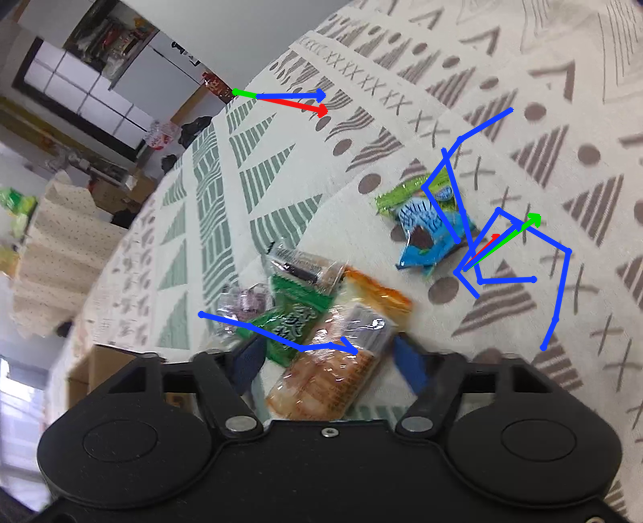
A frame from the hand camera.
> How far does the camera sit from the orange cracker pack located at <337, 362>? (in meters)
0.124
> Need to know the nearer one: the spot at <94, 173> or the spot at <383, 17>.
spot at <383, 17>
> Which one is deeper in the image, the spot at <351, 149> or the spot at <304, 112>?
spot at <304, 112>
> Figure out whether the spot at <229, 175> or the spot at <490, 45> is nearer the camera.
spot at <490, 45>
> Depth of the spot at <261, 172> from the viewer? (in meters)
0.278
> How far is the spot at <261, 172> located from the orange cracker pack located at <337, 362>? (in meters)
0.214
